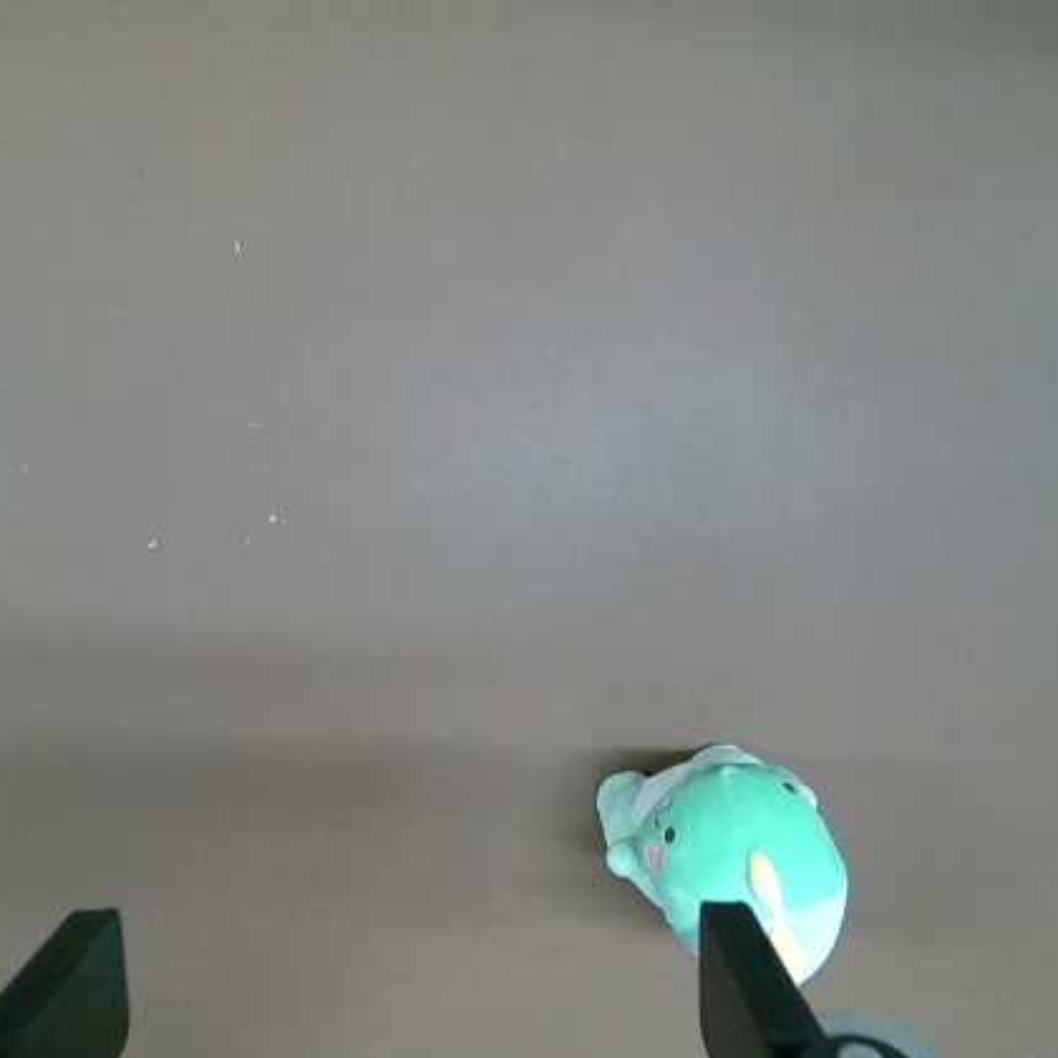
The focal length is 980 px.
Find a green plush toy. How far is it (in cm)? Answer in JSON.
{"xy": [726, 852], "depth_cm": 48.7}
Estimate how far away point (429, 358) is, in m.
0.641
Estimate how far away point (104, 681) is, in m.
0.651
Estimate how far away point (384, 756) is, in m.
0.655
